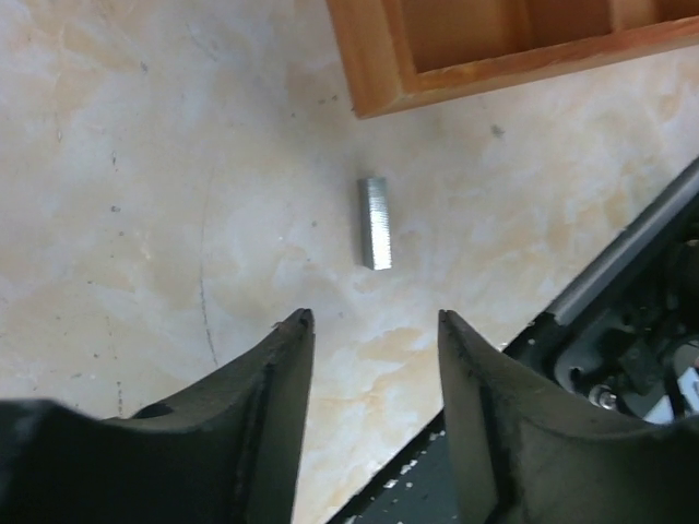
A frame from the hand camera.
Between the spot at column 275, row 139 and the spot at column 629, row 194, how much farther out is the latter (inches)? Format: JSON
Answer: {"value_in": 2.0}
closer to camera: the spot at column 285, row 135 or the spot at column 484, row 404? Format: JSON
Answer: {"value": "spot at column 484, row 404"}
Report the depth value at the spot at column 495, row 449. [inches] Format: JSON
Answer: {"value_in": 3.1}
Let me know the depth of the spot at column 243, row 64. [inches] Format: JSON
Answer: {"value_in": 7.0}
distance from camera to the spot at column 205, row 282 (inches)? Format: JSON
Answer: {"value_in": 7.2}
Estimate, in the real 3D scene, the distance from the spot at column 205, row 282 to the spot at column 243, row 64. [inches] Format: JSON
Answer: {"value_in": 3.3}
